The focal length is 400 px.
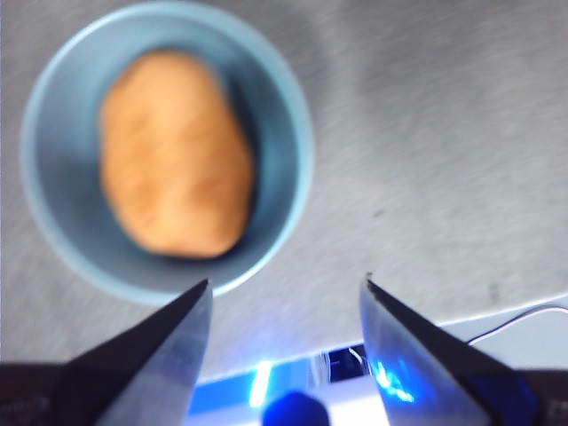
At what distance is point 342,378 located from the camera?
0.240ft

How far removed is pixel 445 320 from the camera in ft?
0.754

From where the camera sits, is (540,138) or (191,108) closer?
(191,108)

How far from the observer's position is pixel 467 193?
21.8 centimetres

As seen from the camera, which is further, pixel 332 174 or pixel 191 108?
pixel 332 174

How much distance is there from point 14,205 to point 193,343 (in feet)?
0.685

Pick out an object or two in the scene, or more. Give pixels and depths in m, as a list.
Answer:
- potato (176, 153): 0.167 m

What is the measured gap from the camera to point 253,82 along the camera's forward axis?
0.184 meters

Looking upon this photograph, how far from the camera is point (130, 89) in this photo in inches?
6.87

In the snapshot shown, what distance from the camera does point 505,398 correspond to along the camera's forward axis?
0.180 feet

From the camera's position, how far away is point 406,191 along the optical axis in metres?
0.220

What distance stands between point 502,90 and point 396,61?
2.24 inches

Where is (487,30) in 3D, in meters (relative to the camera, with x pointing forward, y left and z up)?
(0.204, -0.100, 0.092)

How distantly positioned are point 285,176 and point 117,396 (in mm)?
142

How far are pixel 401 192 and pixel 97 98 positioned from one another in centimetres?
16.0

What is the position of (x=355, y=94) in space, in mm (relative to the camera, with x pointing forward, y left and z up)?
(213, -34, 63)

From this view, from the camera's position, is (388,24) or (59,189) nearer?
(59,189)

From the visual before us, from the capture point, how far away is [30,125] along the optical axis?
17.0cm
